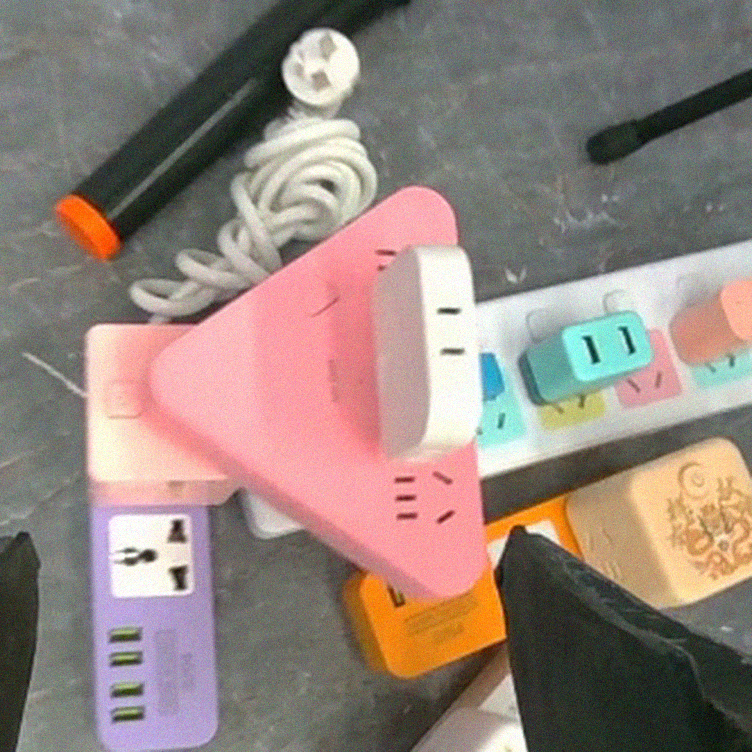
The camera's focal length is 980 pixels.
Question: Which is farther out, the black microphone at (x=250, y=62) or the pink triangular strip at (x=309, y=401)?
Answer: the black microphone

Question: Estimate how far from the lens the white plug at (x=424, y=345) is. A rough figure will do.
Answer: 12 inches

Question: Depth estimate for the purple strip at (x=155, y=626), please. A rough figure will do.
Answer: 16 inches

